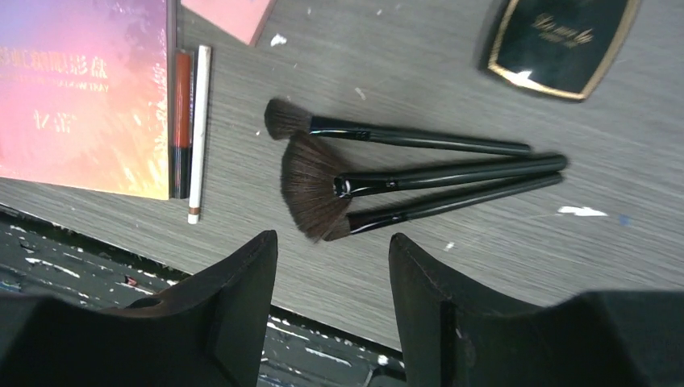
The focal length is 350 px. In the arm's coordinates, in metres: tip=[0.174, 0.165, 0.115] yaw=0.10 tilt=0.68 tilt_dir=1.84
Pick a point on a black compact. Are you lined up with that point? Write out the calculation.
Black compact: pixel (559, 36)
Going straight down, the gripper lands at: (351, 196)
Error right in the picture ~ 0.118 m
Error up in the picture ~ 0.098 m
Picture right, in the arm's axes = (cos(yaw), sin(yaw)) = (cos(0.10), sin(0.10)) = (0.995, 0.100)
Picture up, in the arm's axes = (-sin(yaw), cos(yaw)) = (-0.100, 0.995)
Move = error right * picture right + error up * picture up = 0.118 * (0.995, 0.100) + 0.098 * (-0.100, 0.995) = (0.108, 0.109) m
New position = tip + move = (0.174, 0.165) + (0.108, 0.109) = (0.282, 0.274) m
Distance to move = sqrt(0.108**2 + 0.109**2) = 0.153 m
Lined up (within 0.02 m)? 0.153 >= 0.02, so no
